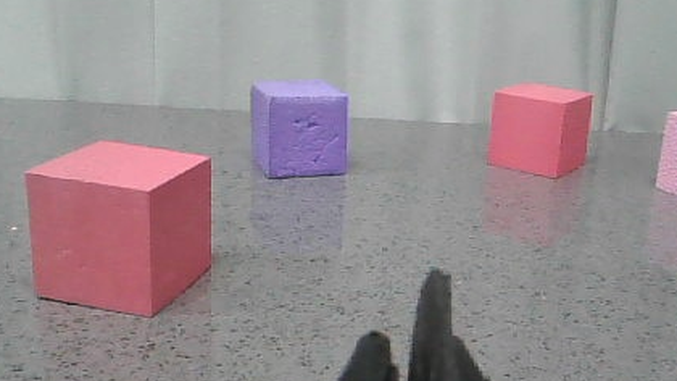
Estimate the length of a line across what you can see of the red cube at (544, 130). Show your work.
Physical size: about 8.0 cm
Edges: (492, 124), (588, 136)
Apparent size = sqrt((588 - 492)^2 + (136 - 124)^2) = 97 px
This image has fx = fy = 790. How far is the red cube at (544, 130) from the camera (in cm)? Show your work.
Depth = focal length * physical size / apparent size = 790 * 8.0 / 97 = 65.2 cm
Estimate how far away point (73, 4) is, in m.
0.75
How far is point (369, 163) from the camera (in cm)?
62.8
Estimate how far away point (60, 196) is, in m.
0.35
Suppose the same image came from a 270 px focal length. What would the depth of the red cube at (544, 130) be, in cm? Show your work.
Depth = focal length * physical size / apparent size = 270 * 8.0 / 97 = 22.3 cm
